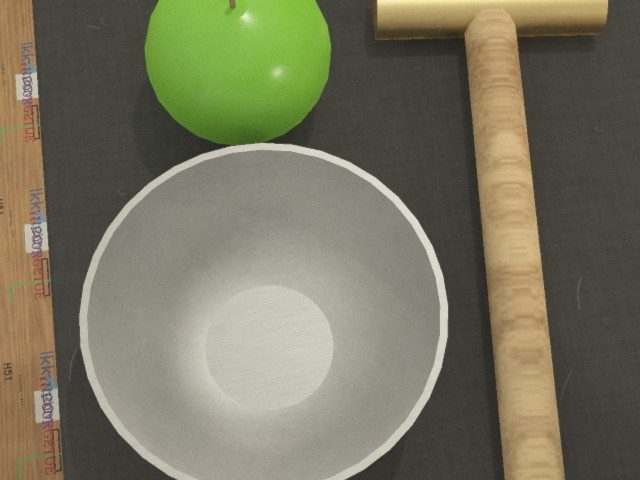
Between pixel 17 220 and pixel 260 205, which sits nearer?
pixel 260 205

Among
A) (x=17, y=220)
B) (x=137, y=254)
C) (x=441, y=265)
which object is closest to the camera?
(x=137, y=254)

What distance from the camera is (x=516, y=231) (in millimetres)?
466

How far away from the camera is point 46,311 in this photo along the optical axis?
50.65 inches

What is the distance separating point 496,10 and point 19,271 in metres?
0.931

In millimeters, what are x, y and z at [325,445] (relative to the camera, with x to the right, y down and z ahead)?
(2, 85, 441)

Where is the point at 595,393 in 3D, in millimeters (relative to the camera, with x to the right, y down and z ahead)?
(122, 68, 468)

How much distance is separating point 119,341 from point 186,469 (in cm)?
6.3

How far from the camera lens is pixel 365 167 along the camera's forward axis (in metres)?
0.503

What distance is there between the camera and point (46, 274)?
4.272 feet

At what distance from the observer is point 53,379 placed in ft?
4.129

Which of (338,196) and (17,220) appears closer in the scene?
(338,196)

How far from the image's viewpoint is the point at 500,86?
0.490 meters

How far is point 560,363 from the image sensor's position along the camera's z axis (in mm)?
472

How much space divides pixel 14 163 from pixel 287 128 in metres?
0.956

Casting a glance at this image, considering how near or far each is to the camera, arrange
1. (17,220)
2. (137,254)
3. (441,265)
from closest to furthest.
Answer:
(137,254) → (441,265) → (17,220)

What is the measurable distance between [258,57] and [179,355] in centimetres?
13.4

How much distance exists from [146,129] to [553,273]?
20.3 centimetres

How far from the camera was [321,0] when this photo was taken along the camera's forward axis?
0.534 metres

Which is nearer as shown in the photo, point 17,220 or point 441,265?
point 441,265

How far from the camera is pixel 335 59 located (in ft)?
1.714

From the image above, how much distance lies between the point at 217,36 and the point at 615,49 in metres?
0.208

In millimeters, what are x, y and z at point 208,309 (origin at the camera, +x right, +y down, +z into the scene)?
(-50, 31, 474)
